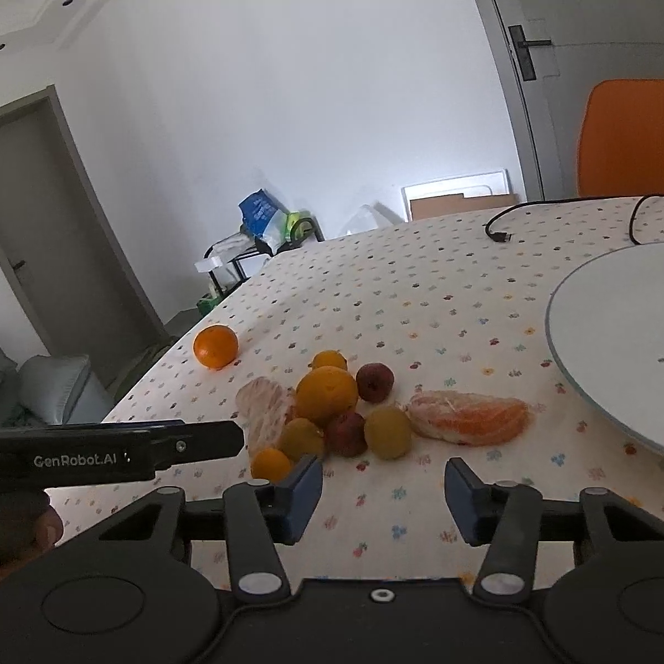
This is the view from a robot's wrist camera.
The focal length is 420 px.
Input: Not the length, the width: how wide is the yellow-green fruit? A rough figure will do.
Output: 1 inch
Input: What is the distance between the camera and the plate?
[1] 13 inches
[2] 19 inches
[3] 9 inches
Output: [3] 9 inches
